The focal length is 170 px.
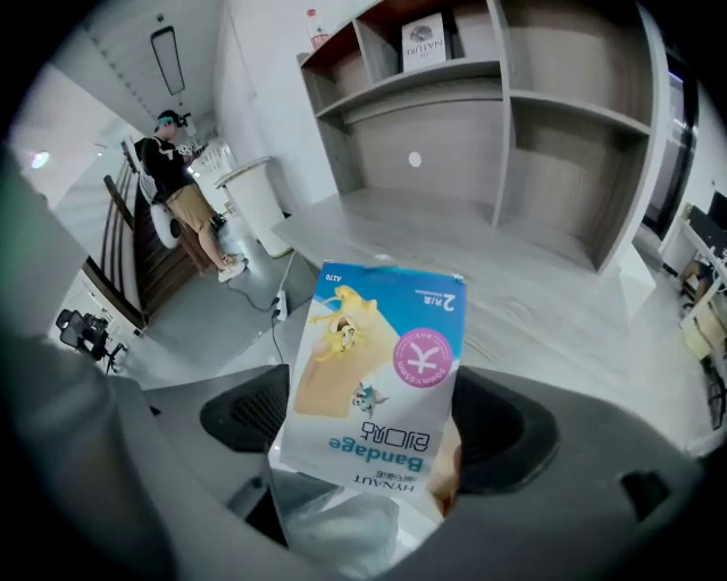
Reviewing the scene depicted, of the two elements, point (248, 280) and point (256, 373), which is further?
point (248, 280)

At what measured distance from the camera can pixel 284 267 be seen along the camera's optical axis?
129.4 cm

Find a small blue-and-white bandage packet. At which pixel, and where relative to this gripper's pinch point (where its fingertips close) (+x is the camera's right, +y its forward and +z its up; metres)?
(382, 386), offset (0.014, -0.032, 0.006)

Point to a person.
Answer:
(189,194)

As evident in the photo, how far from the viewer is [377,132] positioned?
1.611 feet

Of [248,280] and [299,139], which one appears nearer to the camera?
[299,139]

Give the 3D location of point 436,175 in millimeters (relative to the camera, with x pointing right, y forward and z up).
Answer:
(219, 467, 355)

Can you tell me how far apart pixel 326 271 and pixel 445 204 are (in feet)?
1.597

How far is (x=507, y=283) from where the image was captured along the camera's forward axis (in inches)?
8.99

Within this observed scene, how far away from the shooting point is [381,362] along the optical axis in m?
0.078

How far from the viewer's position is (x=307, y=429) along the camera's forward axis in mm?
72

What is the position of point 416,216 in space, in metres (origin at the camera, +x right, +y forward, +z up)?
(0.130, 0.429, 0.189)

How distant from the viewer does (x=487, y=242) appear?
30.0 centimetres

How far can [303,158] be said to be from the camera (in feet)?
3.093

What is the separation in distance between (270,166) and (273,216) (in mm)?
740

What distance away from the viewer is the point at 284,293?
0.999 meters

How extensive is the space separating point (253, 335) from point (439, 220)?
42.24 inches

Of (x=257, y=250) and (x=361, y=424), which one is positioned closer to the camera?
(x=361, y=424)

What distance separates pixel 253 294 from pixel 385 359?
4.526 feet
